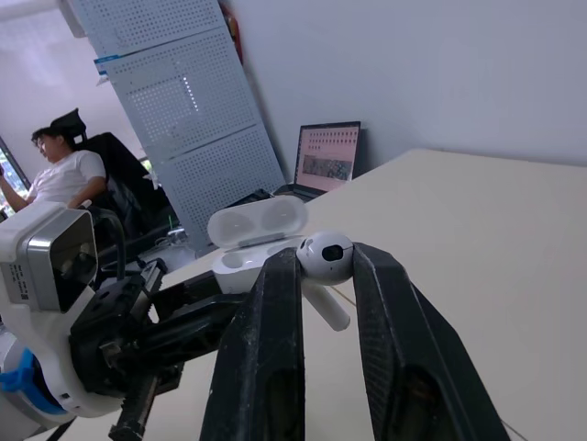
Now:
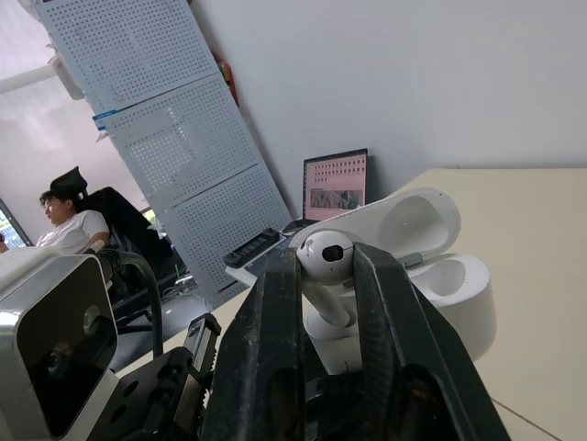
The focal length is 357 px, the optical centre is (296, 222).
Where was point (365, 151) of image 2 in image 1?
[358, 123]
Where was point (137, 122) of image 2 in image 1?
[138, 70]
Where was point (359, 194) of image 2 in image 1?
[348, 165]
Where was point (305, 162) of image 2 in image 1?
[302, 128]
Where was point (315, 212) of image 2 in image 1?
[306, 178]
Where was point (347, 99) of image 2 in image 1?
[346, 70]
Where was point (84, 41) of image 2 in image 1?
out of view
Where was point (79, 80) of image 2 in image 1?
[82, 20]
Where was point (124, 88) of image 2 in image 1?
[127, 33]
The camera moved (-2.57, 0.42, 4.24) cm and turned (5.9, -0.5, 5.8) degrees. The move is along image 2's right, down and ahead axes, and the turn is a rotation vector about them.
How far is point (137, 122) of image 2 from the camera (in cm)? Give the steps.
In image 1: (138, 70)
Lens distortion: small
With the camera's turn undone = (138, 70) rotated by (-5.9, 0.5, -5.8) degrees = (135, 128)
Parallax in y = 128 - 122 = 6 px, too small to triangulate
Estimated depth: about 121.5 cm
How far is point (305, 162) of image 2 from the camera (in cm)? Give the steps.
In image 1: (302, 128)
Lens distortion: small
With the camera's turn undone = (302, 128) rotated by (-5.9, 0.5, -5.8) degrees = (297, 166)
Parallax in x = 297 - 305 = -8 px, too small to triangulate
Estimated depth: about 111.6 cm
